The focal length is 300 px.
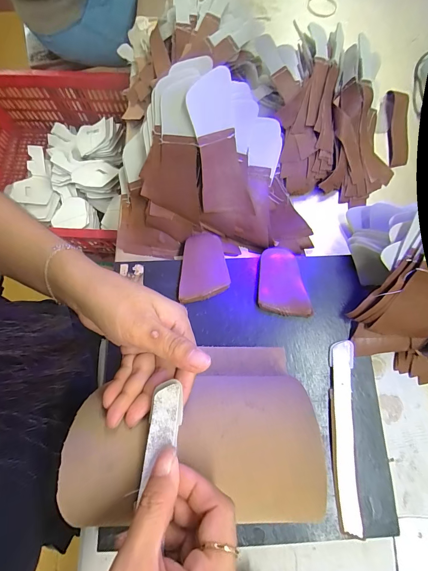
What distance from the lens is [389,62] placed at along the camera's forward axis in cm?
46.0

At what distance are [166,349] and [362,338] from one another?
24.3 centimetres

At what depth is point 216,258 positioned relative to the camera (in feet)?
1.19

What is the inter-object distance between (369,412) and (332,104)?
0.40m

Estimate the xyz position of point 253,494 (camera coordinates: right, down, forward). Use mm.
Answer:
(26, 139, 197)

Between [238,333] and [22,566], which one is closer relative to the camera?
[22,566]

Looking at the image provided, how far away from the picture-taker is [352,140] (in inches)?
16.18

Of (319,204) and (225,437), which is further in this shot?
(319,204)

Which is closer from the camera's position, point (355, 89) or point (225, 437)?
point (225, 437)

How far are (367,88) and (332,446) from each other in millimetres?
455

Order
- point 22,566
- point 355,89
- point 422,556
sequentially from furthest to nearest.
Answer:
point 355,89
point 422,556
point 22,566

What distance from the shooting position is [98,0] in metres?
0.66

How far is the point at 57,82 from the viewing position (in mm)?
730

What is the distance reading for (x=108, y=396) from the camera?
0.741 feet

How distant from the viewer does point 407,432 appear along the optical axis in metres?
0.34

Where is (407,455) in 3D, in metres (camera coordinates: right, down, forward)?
(0.216, 0.190, 0.332)

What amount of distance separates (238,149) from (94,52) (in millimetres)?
658

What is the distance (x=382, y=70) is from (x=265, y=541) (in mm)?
635

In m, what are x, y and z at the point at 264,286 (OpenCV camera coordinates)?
(0.062, 0.001, 0.364)

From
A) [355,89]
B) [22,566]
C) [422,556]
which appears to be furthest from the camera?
[355,89]

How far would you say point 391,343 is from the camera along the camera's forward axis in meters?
0.34

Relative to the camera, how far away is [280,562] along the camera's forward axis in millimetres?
310

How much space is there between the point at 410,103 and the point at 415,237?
27.8 cm
